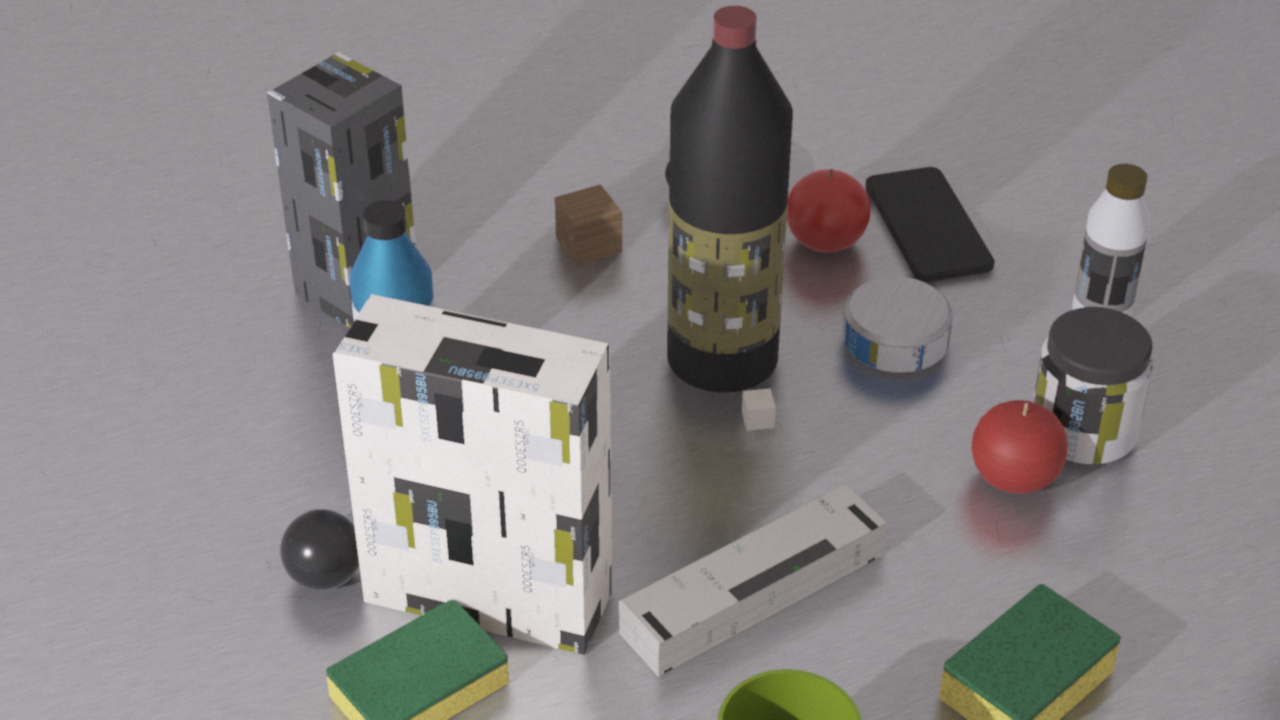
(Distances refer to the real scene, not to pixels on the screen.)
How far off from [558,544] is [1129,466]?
0.466 metres

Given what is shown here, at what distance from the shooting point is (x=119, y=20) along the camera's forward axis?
79.35 inches

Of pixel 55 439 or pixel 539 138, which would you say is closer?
pixel 55 439

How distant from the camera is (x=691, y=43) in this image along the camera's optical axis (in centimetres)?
198.7

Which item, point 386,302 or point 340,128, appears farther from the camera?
point 340,128

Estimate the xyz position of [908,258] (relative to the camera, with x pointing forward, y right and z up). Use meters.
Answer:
(1.732, 0.222, 0.084)

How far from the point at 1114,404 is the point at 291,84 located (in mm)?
656

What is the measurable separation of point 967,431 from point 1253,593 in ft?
0.802

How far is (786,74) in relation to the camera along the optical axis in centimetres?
194.8

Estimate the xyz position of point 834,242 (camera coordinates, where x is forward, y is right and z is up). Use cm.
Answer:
(171.7, 16.0, 9.6)

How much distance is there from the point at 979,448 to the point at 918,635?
0.518ft

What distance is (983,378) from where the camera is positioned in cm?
163.1

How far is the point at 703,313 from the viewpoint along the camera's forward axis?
157.0 centimetres

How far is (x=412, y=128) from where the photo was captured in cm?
188.2

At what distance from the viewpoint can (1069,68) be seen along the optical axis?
6.419 feet

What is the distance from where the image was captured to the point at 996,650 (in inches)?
54.21

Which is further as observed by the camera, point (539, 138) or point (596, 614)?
point (539, 138)
